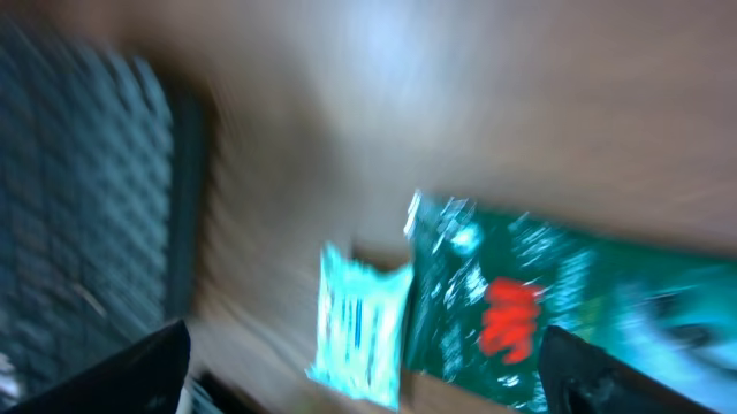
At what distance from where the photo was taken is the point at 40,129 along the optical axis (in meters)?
0.272

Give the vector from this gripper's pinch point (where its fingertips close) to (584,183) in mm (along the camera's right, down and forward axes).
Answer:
(128, -48, 122)

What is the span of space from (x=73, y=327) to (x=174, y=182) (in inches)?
6.48

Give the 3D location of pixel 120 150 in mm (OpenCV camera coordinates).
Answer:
(-215, -50, 326)

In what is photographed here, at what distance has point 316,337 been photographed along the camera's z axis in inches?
14.25

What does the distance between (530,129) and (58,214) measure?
1.195 feet

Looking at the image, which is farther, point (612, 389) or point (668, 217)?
point (668, 217)

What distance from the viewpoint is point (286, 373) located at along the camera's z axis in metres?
0.398

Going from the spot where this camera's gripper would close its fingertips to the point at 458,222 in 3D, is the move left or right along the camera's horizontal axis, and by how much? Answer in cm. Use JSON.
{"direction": "right", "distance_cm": 6.4}

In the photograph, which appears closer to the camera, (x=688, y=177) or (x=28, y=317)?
(x=688, y=177)

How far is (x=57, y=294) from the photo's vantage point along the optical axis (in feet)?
1.073

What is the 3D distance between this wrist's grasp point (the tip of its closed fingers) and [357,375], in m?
0.222

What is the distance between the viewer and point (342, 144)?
30.5cm

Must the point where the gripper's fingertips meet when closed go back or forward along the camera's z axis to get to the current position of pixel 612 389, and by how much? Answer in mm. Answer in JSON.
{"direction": "back", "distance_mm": 28}

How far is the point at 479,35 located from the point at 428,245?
14.3 cm

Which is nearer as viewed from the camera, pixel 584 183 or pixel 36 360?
pixel 584 183

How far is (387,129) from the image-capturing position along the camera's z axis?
0.281 meters

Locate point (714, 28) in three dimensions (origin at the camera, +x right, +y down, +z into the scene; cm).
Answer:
(16.6, -8.5, 17.7)

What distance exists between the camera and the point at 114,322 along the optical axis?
1.273ft

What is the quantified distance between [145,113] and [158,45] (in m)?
0.134

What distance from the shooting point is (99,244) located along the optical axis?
0.343 m

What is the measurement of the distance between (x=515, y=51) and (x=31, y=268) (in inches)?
15.67

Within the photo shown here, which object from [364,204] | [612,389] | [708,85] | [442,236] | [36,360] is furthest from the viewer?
[36,360]

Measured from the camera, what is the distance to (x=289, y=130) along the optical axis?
0.334 metres

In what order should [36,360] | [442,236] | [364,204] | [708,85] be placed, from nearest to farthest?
1. [708,85]
2. [442,236]
3. [364,204]
4. [36,360]

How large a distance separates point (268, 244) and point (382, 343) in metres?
0.156

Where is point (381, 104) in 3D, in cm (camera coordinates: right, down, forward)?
(1.3, -7.7, 28.0)
